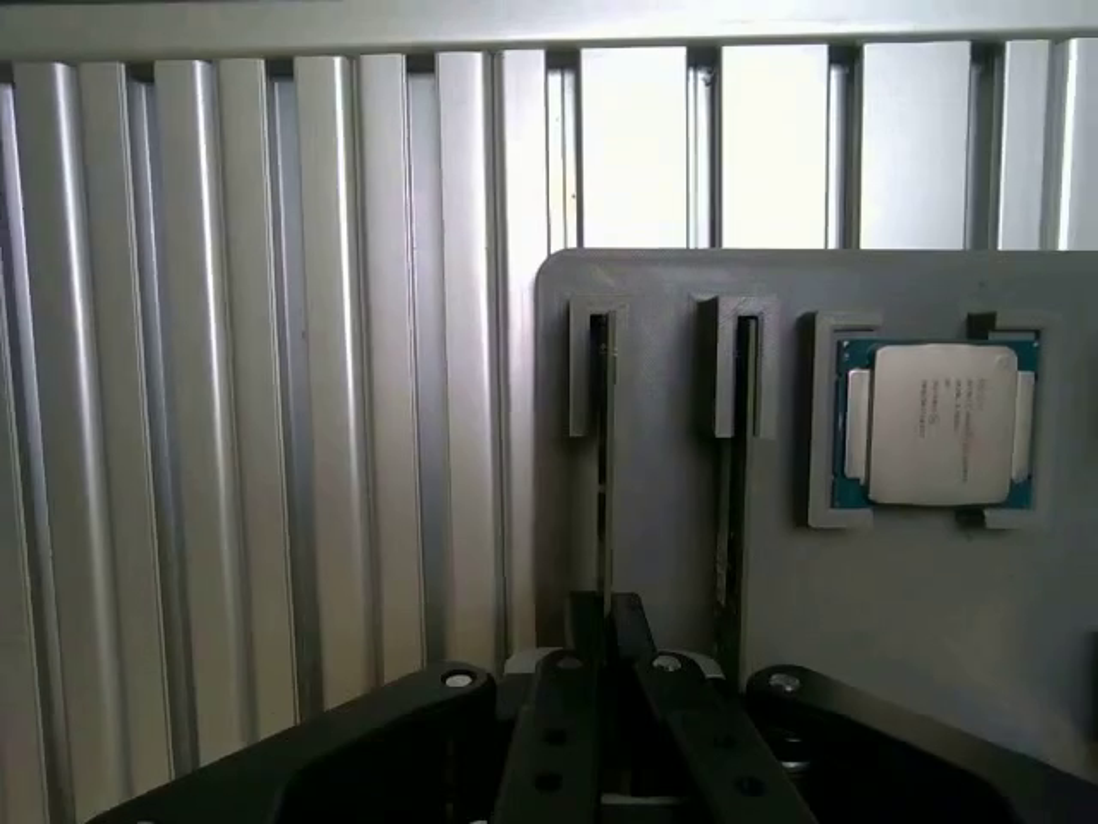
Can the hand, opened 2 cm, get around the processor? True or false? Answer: false
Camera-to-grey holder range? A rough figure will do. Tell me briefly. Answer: The grey holder sits about 19 cm away.
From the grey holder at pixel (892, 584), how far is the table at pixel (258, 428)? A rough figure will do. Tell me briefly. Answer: About 19 cm.
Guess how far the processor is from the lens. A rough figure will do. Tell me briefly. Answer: I'd say 17 cm.
